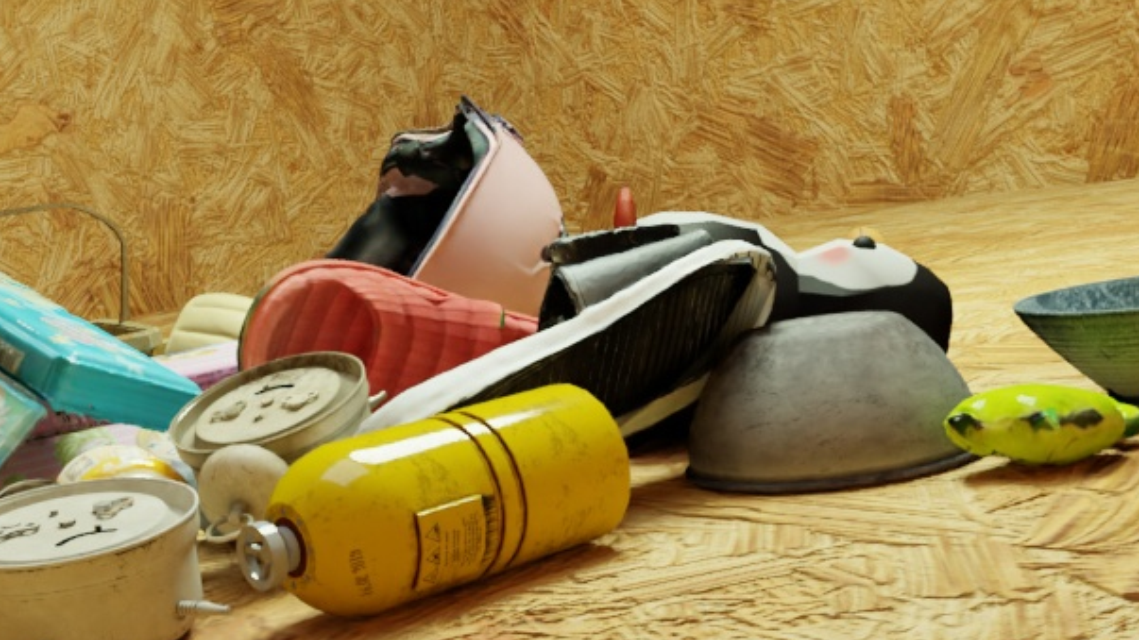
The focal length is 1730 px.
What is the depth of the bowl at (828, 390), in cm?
83.6
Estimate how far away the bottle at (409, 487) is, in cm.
69.4
